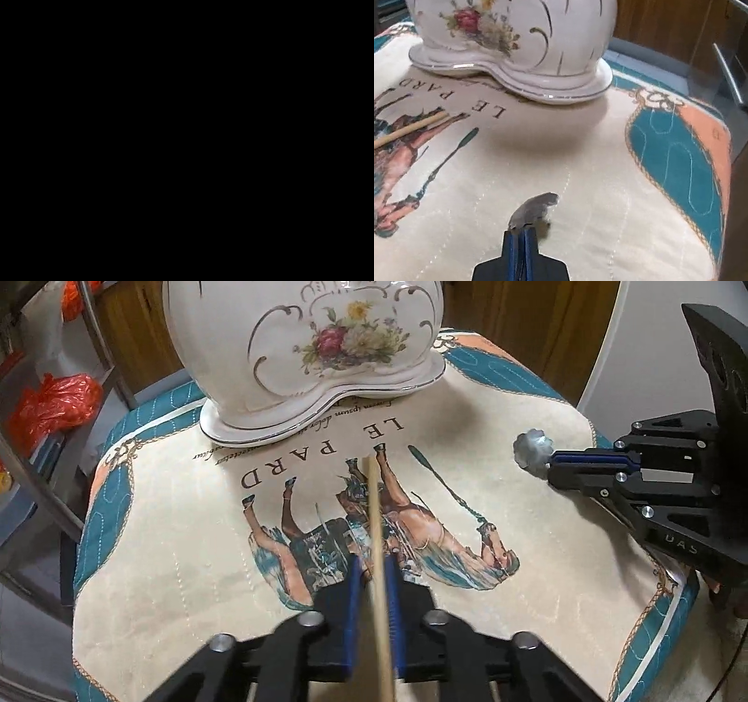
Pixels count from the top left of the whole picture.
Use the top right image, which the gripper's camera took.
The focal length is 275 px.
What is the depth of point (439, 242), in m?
0.130
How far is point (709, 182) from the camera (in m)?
0.161
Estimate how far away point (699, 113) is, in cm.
21.4
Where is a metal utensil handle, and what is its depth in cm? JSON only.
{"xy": [531, 213], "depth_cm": 13.5}
